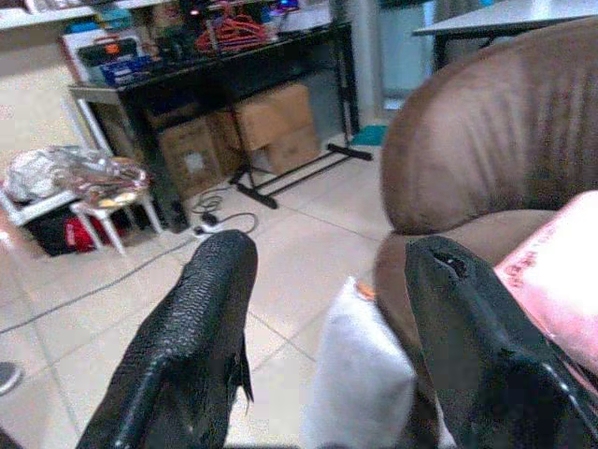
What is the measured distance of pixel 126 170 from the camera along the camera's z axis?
63.31 inches

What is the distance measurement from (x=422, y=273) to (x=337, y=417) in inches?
27.04

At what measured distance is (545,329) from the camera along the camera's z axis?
0.470m

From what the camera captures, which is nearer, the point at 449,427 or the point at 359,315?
the point at 449,427

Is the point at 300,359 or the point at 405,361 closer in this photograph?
the point at 405,361

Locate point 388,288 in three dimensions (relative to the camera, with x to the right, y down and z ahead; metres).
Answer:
(0.164, 0.125, 0.736)

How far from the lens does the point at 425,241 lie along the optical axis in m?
0.092

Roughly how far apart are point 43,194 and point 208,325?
6.758 feet

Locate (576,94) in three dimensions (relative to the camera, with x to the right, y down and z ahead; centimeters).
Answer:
(54.0, -25.8, 74.9)

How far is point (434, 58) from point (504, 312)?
1277mm

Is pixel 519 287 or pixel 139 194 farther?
pixel 139 194

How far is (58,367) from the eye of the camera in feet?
3.942

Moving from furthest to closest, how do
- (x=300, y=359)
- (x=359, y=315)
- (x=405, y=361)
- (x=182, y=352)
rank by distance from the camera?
1. (x=300, y=359)
2. (x=359, y=315)
3. (x=405, y=361)
4. (x=182, y=352)

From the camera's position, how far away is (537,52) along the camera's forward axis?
0.789 metres

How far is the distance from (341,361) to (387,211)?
0.338m

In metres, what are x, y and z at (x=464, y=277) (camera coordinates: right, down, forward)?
(0.032, 0.011, 0.076)

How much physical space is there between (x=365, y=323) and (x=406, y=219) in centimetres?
25.8

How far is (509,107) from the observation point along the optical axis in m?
0.790

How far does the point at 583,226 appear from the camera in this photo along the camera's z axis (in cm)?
53.2

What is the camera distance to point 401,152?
30.48 inches

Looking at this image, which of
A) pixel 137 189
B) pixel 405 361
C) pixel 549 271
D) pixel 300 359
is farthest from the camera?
pixel 137 189

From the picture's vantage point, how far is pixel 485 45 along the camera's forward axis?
3.736ft

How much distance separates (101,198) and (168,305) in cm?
171.9
